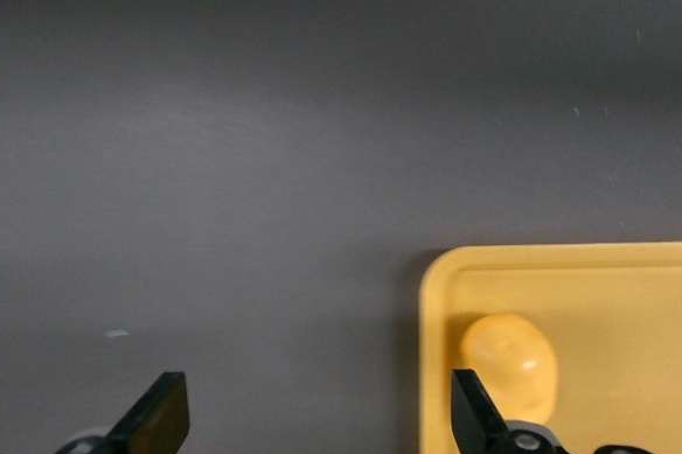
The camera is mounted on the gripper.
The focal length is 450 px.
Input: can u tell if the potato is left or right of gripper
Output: Right.
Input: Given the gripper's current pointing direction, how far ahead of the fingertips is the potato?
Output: 0.173 m.
